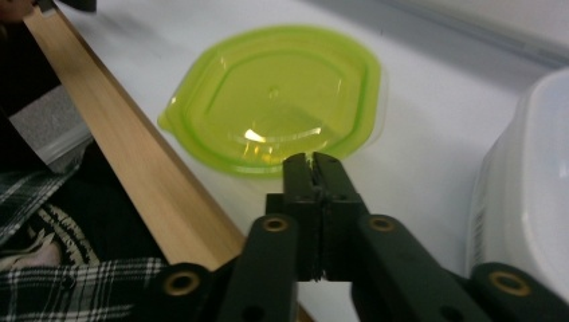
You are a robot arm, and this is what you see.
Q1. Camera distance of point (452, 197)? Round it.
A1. 0.17 m

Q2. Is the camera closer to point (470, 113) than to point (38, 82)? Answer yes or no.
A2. yes

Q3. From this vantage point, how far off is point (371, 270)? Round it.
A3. 0.06 m

